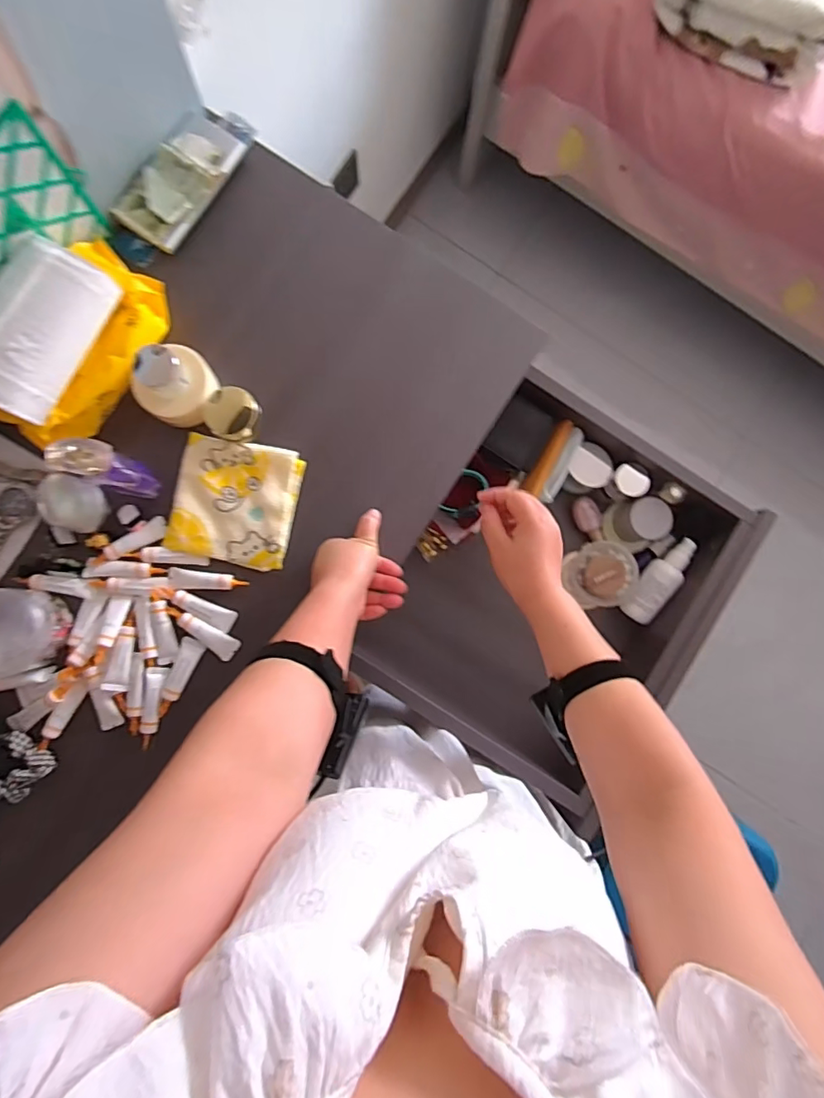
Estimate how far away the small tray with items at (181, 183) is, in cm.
56.3
